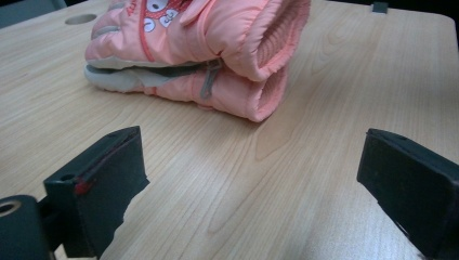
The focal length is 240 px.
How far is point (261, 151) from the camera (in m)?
0.171
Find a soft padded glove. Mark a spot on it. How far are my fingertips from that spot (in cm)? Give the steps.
Where the fingertips would meet: pixel (249, 145), depth ≈ 11.4 cm
Soft padded glove: pixel (154, 34), depth ≈ 17.5 cm
Ahead = object depth - fingertip depth = 17.5 - 11.4 = 6.1 cm
Right of the fingertips ≈ -6.6 cm
Down from the fingertips ≈ -7.9 cm
Distance = √(ahead² + right² + down²) = √(6.1² + (-6.6)² + (-7.9)²) = 12.0 cm
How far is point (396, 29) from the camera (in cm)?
31.7
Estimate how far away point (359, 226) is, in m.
0.129
